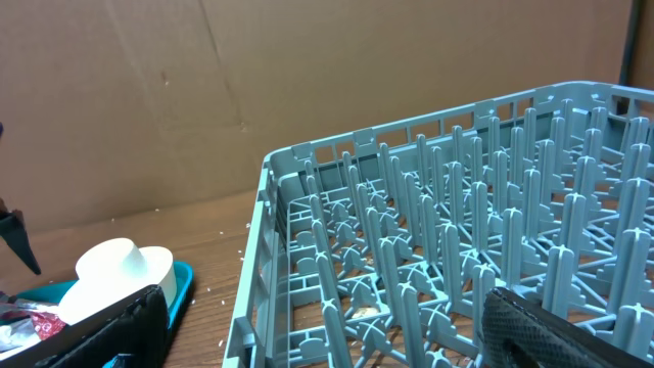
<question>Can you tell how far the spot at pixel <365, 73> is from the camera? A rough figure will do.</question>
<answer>Looks like 56 cm.</answer>
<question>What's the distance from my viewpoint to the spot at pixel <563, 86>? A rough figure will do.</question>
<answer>That's 49 cm.</answer>
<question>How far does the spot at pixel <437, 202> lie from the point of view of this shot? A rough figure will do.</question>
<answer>43 cm.</answer>
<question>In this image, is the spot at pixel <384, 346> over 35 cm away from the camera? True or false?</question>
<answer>False</answer>
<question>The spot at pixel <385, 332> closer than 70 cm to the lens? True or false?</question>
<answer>True</answer>
